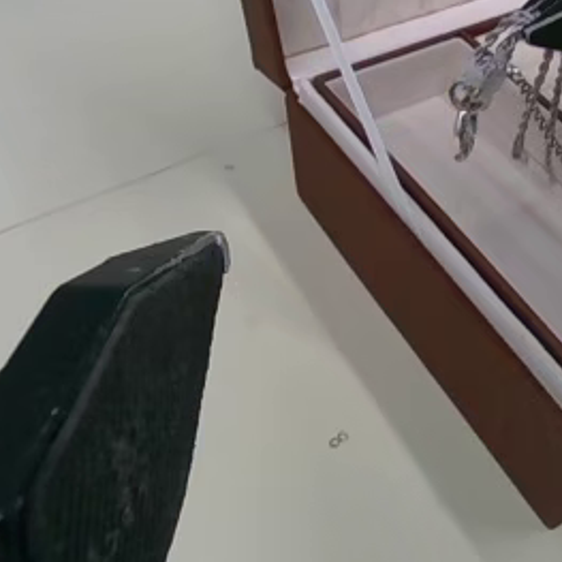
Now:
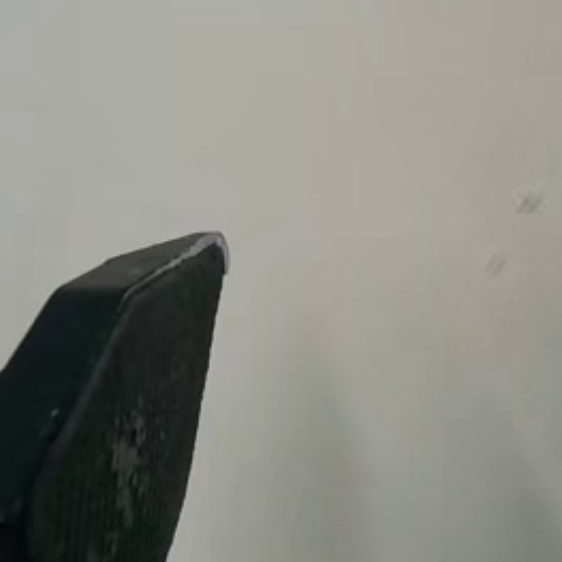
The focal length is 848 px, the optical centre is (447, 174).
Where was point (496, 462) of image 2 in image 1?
out of view
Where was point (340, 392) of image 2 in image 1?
out of view
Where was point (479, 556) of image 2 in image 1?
out of view
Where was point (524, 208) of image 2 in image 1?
out of view
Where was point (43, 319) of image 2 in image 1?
on the gripper
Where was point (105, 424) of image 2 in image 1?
on the gripper
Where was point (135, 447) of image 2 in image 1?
on the gripper
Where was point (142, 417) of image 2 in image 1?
on the gripper
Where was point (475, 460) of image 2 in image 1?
out of view
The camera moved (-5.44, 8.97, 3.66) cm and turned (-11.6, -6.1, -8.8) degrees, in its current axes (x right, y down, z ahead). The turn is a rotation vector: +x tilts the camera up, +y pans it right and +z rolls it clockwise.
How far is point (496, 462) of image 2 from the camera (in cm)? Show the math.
Same point in image 1: out of view, so can't triangulate
Depth ≈ 14.6 cm
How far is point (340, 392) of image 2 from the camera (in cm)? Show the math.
Same point in image 1: out of view, so can't triangulate
Depth ≈ 15.1 cm
